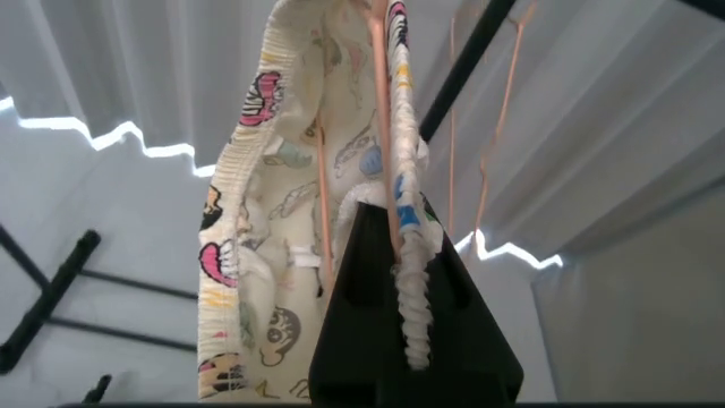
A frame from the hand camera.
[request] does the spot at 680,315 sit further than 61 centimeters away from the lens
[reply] Yes.
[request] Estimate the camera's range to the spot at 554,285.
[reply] 144.2 centimeters.
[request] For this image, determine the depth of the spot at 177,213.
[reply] 120.9 centimeters.
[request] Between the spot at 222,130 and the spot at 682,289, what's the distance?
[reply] 145.5 centimeters.
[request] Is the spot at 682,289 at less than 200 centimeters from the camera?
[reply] Yes.
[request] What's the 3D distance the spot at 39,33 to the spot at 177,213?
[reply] 58.8 centimeters.
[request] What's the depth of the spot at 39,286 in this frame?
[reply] 96.5 centimeters.
